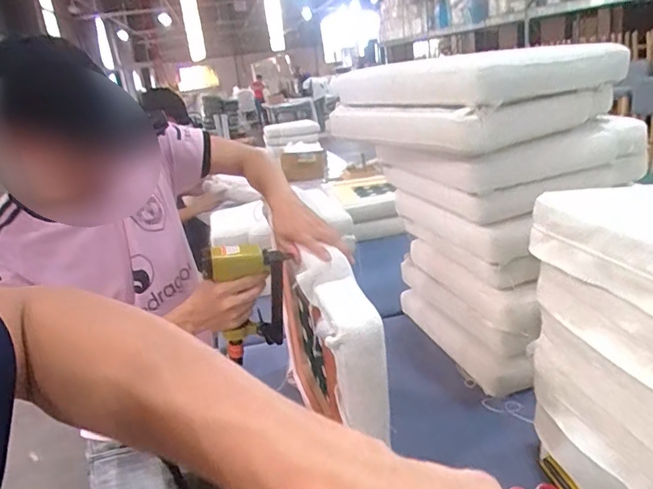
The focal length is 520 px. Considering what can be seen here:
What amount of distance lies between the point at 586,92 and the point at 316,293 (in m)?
0.695

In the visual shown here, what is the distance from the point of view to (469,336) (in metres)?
1.255

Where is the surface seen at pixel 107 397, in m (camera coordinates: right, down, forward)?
(-0.119, 0.084, 0.282)

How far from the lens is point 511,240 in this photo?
1044 mm

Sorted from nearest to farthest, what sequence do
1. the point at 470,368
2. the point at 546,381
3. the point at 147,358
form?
the point at 147,358
the point at 546,381
the point at 470,368

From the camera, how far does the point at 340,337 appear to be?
2.391 ft

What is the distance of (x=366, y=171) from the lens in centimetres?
288.9

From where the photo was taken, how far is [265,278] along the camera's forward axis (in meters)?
0.844

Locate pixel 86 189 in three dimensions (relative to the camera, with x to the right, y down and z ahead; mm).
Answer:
(-422, -97, 911)

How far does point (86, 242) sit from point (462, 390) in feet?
2.834

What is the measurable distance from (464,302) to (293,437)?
3.474 ft

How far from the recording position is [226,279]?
32.57 inches

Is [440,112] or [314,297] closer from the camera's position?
[314,297]

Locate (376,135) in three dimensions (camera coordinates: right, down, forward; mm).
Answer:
(106, -231, 1099)

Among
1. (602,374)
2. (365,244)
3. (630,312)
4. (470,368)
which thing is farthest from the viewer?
(365,244)

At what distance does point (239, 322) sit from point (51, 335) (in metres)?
0.557

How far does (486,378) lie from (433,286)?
306mm

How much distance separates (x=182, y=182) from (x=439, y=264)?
662mm

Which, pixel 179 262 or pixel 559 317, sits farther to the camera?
pixel 179 262

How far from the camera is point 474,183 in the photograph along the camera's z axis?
3.428ft

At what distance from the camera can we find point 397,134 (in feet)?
3.490

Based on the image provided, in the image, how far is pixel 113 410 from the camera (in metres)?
0.284

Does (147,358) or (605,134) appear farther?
(605,134)
